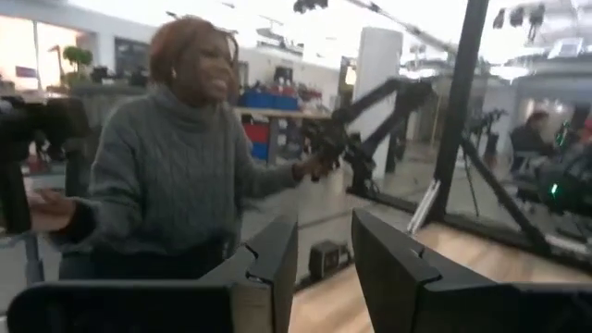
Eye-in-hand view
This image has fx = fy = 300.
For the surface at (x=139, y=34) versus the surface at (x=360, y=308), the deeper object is the surface at (x=139, y=34).
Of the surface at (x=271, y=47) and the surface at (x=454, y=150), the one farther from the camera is the surface at (x=271, y=47).
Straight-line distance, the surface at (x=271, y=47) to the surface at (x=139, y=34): 1.7 meters.
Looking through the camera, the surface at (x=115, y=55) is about 3.8 meters away.
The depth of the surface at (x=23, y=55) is 3.4 meters.
